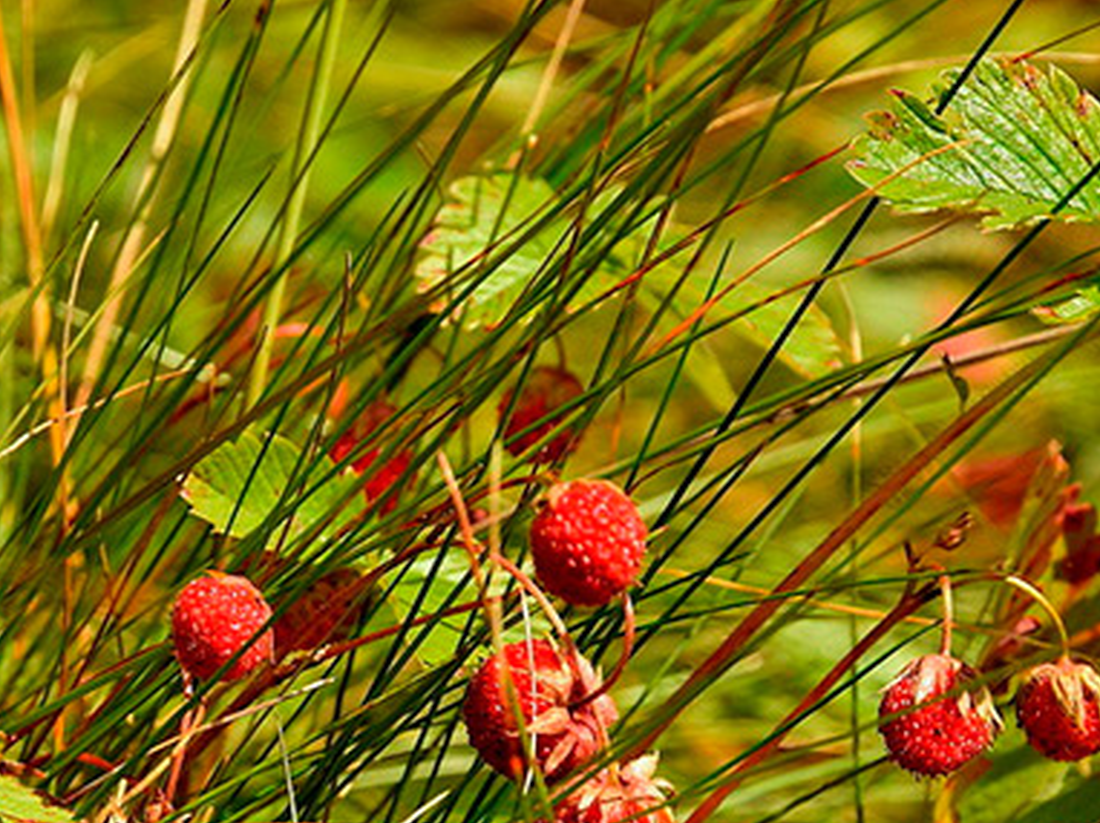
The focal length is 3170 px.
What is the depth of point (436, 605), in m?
0.311
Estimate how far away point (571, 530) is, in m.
0.256
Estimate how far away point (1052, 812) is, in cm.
33.2
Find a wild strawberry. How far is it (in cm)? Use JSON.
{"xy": [537, 709], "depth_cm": 25.9}
